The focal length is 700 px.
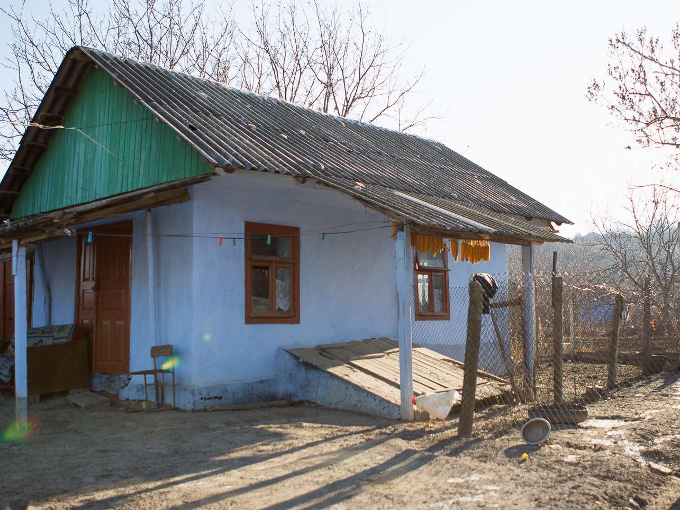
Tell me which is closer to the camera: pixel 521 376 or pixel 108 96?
pixel 521 376

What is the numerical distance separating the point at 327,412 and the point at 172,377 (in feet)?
7.68

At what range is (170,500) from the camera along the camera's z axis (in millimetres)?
5258

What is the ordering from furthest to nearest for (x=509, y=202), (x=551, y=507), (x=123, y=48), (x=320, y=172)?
(x=123, y=48) → (x=509, y=202) → (x=320, y=172) → (x=551, y=507)

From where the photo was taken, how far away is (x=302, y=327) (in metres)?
11.1

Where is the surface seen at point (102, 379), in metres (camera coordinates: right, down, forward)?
(-3.72, 1.96, 11.51)

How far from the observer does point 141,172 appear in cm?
1148

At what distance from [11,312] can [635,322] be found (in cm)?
1384

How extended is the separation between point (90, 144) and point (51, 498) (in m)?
8.83

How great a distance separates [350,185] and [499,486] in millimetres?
5355

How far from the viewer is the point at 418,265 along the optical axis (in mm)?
13168

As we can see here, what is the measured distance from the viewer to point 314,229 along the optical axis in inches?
449

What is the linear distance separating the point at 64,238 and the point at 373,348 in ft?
19.3

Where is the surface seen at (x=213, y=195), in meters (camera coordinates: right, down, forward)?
(-1.78, -0.85, 10.15)

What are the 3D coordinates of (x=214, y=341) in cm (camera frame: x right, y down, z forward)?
(-175, 121, 1007)

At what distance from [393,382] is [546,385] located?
2820 mm

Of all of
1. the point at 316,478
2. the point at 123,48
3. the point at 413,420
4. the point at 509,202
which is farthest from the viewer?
the point at 123,48

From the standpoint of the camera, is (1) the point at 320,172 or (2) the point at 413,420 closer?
(2) the point at 413,420

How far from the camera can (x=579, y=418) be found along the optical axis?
8.13 meters

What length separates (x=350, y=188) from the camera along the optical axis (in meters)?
9.20

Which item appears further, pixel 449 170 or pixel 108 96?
pixel 449 170

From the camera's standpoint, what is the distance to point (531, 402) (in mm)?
9369

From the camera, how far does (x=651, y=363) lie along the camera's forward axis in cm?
1313
